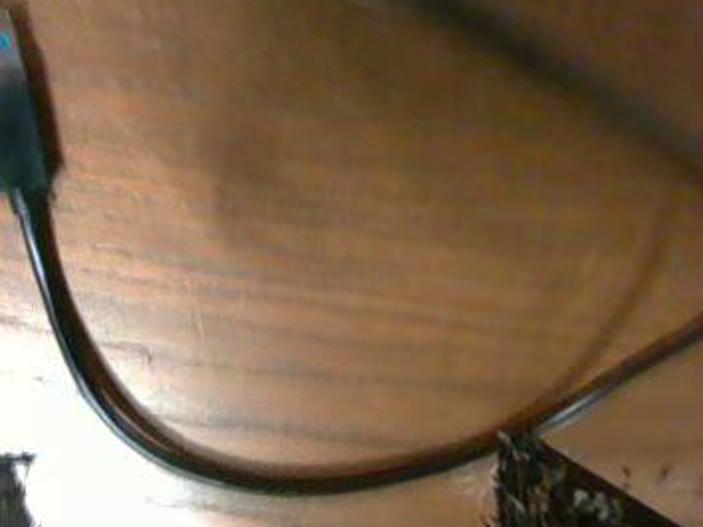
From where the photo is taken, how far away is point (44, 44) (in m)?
0.14

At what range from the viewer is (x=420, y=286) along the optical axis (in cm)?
17.2

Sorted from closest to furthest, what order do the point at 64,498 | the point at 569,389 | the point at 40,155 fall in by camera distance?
1. the point at 40,155
2. the point at 64,498
3. the point at 569,389

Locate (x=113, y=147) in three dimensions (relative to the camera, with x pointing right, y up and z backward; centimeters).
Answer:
(-5.8, 2.8, -14.9)

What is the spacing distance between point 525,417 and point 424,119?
0.284ft

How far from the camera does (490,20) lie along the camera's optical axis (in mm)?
161

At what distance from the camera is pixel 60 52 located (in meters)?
0.14

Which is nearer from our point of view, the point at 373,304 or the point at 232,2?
the point at 232,2

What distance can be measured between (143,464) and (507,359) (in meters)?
0.10

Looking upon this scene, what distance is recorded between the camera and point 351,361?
17.3 centimetres

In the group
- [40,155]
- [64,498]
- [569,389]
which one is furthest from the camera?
[569,389]

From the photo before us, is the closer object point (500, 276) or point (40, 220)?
point (40, 220)

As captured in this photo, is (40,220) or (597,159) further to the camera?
(597,159)

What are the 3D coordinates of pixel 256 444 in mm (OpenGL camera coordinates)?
(-26, -50, -173)

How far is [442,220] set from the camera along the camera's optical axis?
17.0 cm

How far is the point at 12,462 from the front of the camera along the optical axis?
161 mm

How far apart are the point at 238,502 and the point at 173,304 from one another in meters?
0.06

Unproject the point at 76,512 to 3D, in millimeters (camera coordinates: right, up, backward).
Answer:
(-76, -69, -167)

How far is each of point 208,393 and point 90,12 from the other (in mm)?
99

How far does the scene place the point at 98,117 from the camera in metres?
0.15

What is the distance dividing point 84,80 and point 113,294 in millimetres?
53

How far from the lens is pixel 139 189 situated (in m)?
0.15

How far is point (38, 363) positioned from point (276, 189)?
3.02 inches
